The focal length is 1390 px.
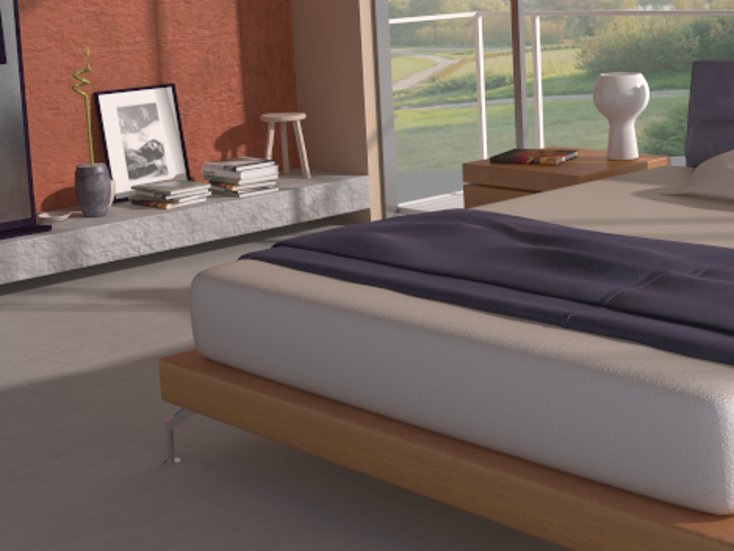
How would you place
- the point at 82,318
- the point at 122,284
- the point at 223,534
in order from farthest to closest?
1. the point at 122,284
2. the point at 82,318
3. the point at 223,534

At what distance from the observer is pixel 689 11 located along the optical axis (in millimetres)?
6638

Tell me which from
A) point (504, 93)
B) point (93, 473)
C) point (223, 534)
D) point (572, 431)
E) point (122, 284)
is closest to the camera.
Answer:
point (572, 431)

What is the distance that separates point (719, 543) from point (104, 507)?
1.79m

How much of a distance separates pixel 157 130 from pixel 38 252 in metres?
1.18

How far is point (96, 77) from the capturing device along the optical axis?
6.87 m

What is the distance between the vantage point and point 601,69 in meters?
24.1

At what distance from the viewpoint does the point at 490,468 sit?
120 inches

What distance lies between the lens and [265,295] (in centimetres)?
366

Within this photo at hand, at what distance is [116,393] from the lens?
475cm

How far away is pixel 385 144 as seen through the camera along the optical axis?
7.37m

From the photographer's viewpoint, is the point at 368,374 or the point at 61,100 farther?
the point at 61,100

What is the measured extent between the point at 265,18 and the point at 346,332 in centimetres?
439

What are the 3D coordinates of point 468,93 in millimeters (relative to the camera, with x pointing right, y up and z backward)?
(1785, 3199, -24162)

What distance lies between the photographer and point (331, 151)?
7.56 metres

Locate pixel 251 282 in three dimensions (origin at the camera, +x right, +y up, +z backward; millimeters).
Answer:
(-310, -17, -3753)

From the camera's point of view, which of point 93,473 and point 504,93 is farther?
point 504,93

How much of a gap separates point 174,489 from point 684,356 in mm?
1608

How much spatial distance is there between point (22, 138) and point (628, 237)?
126 inches

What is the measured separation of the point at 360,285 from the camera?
3.62 meters

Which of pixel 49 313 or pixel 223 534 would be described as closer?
pixel 223 534

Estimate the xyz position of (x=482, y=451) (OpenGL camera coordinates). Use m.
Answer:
(0.26, -0.39, -3.13)

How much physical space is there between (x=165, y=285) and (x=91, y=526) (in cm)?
272
